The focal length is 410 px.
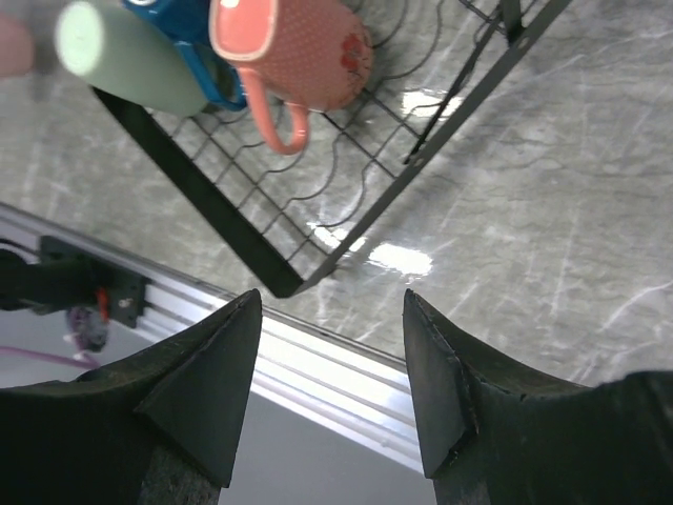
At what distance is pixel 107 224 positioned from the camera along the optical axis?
51.2 cm

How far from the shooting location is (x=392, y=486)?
0.392 meters

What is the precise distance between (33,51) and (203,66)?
1.256 feet

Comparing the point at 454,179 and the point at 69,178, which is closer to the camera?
the point at 454,179

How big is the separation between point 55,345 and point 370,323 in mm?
500

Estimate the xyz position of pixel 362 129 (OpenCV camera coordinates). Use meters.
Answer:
(0.015, -0.104, 0.356)

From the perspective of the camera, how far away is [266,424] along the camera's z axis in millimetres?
446

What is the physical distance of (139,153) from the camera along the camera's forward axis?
0.473 m

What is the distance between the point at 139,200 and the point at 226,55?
29.3 centimetres

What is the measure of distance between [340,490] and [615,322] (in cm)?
30.3

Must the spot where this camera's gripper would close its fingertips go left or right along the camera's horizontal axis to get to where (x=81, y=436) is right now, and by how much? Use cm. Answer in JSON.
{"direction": "left", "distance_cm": 2.8}

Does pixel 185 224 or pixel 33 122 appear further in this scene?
pixel 33 122

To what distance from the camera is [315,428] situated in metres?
0.420

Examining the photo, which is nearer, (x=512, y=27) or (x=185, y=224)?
(x=512, y=27)

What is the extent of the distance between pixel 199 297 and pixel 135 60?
0.814ft

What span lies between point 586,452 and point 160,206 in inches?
19.45

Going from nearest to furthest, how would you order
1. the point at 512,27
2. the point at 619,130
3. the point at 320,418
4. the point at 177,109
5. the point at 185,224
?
the point at 512,27 → the point at 619,130 → the point at 177,109 → the point at 320,418 → the point at 185,224

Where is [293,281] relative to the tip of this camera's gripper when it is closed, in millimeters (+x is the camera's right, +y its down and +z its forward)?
(-40, 9, 220)

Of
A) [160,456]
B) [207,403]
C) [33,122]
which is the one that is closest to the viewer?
[160,456]

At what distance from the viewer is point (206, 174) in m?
0.399

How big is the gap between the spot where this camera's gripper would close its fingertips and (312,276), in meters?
0.177

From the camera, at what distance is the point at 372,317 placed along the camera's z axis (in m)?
0.378

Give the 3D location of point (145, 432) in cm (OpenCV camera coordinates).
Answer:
(-3.2, 3.0, 6.6)

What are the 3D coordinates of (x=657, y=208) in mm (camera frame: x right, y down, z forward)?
(213, -28, 278)

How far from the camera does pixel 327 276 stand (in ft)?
1.282

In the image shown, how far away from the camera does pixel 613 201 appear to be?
0.288 metres

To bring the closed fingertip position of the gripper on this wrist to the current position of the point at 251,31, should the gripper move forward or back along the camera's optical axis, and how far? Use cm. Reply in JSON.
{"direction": "forward", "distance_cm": 9.3}
